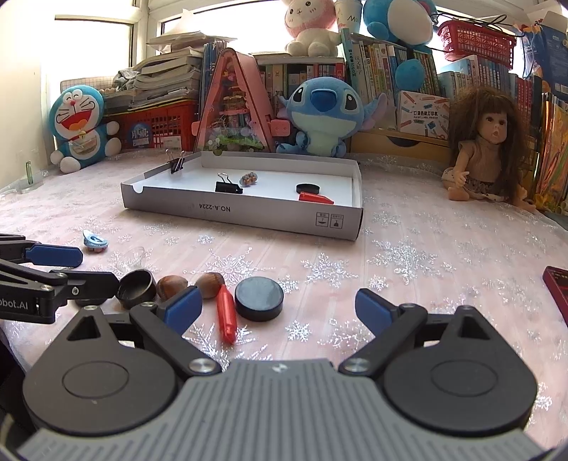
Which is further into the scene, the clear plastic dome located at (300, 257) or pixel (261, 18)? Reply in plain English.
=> I can't tell, because I don't see any clear plastic dome.
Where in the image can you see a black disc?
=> (258, 299)
